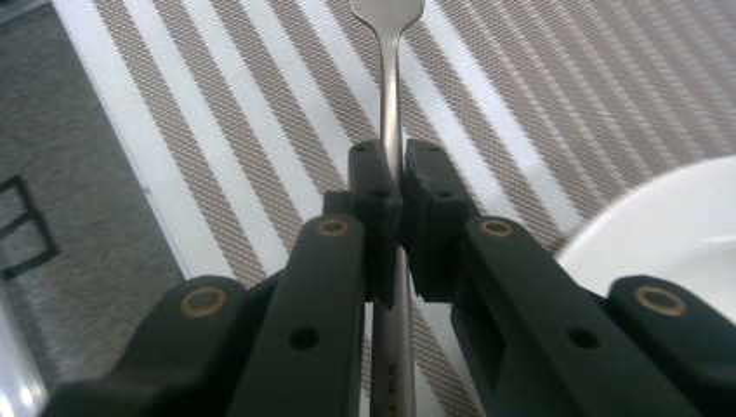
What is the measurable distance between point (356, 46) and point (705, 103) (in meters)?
0.159

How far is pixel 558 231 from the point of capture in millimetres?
155

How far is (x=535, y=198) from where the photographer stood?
15.7 cm

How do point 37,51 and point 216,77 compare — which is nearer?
point 216,77

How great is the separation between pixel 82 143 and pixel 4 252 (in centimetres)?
24.8

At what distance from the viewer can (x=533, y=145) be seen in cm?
16.1

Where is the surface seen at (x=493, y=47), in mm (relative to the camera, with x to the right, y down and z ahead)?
(56, -72, 168)

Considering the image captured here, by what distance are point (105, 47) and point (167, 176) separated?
0.209ft

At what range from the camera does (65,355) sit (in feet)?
2.256

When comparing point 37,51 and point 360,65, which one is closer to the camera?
point 360,65

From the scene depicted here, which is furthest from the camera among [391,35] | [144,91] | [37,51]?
[37,51]

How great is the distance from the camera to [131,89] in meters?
0.155

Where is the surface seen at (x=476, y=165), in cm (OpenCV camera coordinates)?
(4.5, -1.8, 15.8)

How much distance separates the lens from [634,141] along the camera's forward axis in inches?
6.45

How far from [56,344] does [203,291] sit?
0.862m

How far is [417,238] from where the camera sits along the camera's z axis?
8.9 cm

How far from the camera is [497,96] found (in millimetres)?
164

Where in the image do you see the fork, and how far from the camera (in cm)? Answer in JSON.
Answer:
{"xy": [391, 79], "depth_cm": 12.3}
